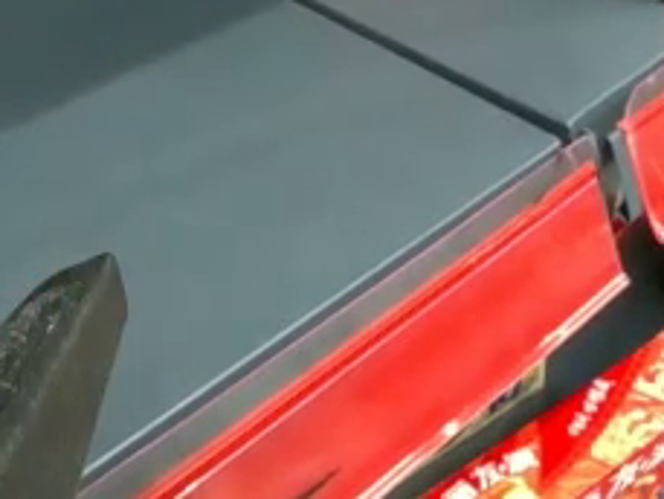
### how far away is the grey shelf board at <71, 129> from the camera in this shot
About 28 cm.

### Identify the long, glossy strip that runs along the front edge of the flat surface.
It is a plastic shelf-edge strip, like those used to hold price labels.

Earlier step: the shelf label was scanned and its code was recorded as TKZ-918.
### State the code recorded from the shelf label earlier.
TKZ-918

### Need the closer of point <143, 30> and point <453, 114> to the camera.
Point <453, 114>.

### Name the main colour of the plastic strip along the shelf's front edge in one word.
Red

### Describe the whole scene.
The photo is a tilted close-up of an empty stretch of metal shelving with a glossy plastic strip along its front edge. Brightly coloured packages with printed writing are visible below the shelf at the lower right. Part of a dark, angular gripper finger appears at the lower left.

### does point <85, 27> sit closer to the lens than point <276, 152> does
No.

